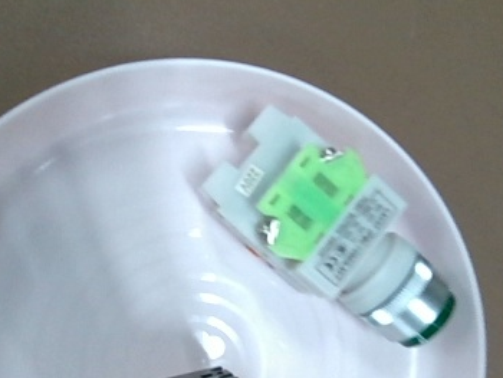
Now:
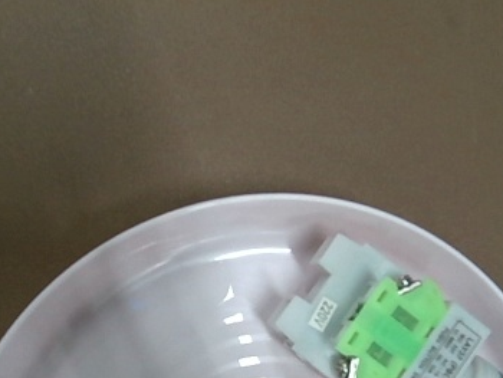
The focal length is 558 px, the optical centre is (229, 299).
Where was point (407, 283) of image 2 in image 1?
[330, 153]
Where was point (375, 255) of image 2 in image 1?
[303, 128]
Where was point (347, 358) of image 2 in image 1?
[268, 219]
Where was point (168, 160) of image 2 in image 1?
[110, 32]
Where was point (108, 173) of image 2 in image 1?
[49, 40]
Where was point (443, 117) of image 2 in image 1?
[381, 13]
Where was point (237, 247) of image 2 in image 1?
[173, 119]
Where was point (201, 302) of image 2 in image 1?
[136, 172]
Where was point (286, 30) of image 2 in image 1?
out of view
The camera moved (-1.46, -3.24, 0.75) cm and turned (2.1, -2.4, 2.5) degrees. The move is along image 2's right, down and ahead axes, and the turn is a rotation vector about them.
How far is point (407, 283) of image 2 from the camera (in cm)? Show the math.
Same point in image 1: (330, 153)
Lens distortion: small
Without the rotation = (330, 153) rotated by (-2.1, 2.4, -2.5) degrees = (347, 169)
Disparity in y = 169 - 283 = -114 px
Pixels from centre = 169 - 299 = -130 px
Depth = (focal length * move down - pixels from centre * move ahead) / disparity = (558 * (-3.24) - (-130) * 0.75) / (-114) = (-1807.92 - (-97.5)) / (-114) = -1710.42 / (-114) = 15.0 cm
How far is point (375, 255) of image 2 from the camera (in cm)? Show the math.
Same point in image 1: (303, 128)
Lens distortion: small
Without the rotation = (303, 128) rotated by (-2.1, 2.4, -2.5) degrees = (319, 146)
Disparity in y = 146 - 255 = -109 px
Pixels from centre = 146 - 299 = -153 px
Depth = (focal length * move down - pixels from centre * move ahead) / disparity = (558 * (-3.24) - (-153) * 0.75) / (-109) = (-1807.92 - (-114.75)) / (-109) = -1693.17 / (-109) = 15.5 cm
